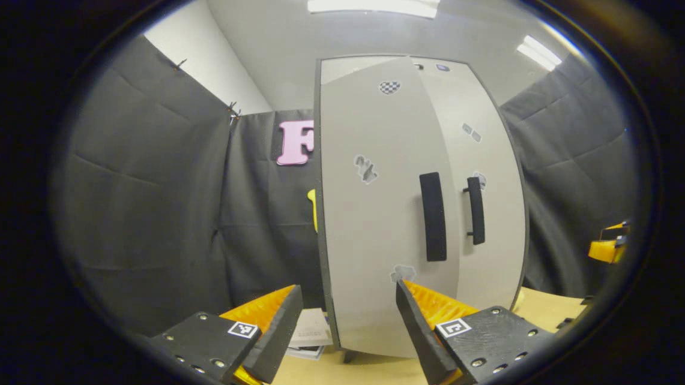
Prompt: is the surface at [485, 184] nearer to camera compared to the surface at [202, 79]
Response: yes

Prompt: Can you tell how far the surface at [306, 84] is from the camera?
Response: 248.9 centimeters

Prompt: The surface at [473, 116]: more than 70 centimeters from the lens or not?
Response: no

Prompt: How far from the surface at [272, 268] is the surface at [302, 78]?
Response: 279.0 centimeters

